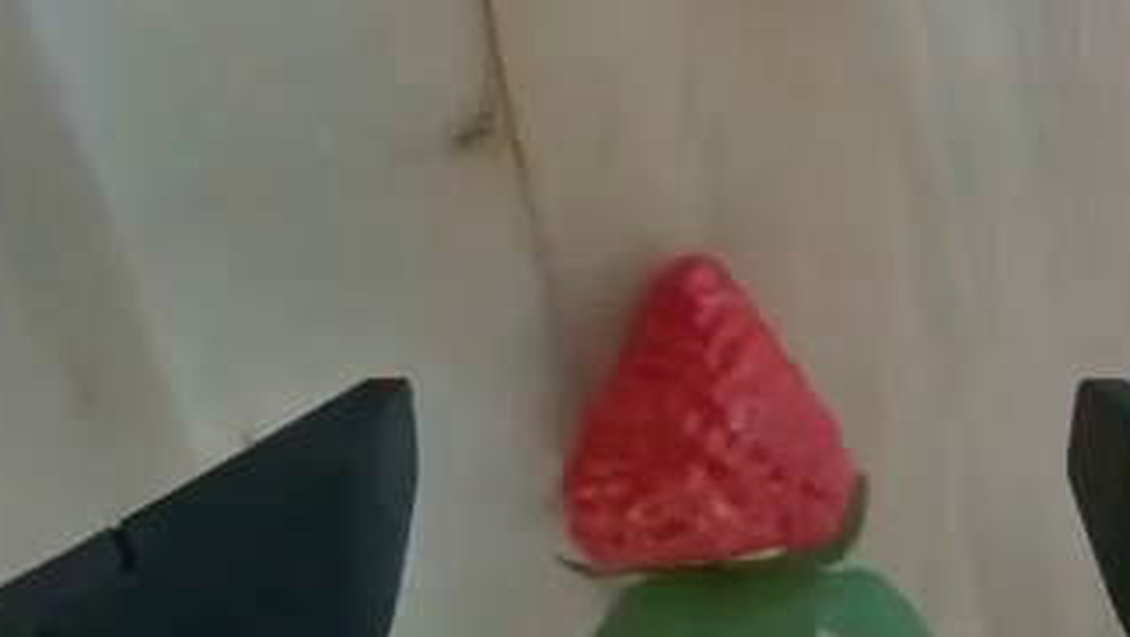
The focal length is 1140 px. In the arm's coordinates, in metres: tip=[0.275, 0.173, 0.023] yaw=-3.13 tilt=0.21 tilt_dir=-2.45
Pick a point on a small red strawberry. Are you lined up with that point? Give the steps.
Small red strawberry: pixel (718, 498)
Where the gripper would land: (739, 368)
Gap right in the picture ≈ -0.003 m
Gap up in the picture ≈ -0.013 m
Picture right, in the arm's axes = (cos(yaw), sin(yaw)) = (cos(-3.13), sin(-3.13)) = (-1.000, -0.012)
Picture up, in the arm's axes = (-sin(yaw), cos(yaw)) = (0.012, -1.000)
Move = gap right × picture right + gap up × picture up = -0.003 × (-1.000, -0.012) + (-0.013) × (0.012, -1.000) = (0.003, 0.013) m
Goal = tip + move = (0.275, 0.173) + (0.003, 0.013) = (0.278, 0.186) m
Distance to move = √(0.003² + 0.013²) = 0.013 m
Lined up (within 0.02 m)? 0.013 < 0.02, so yes
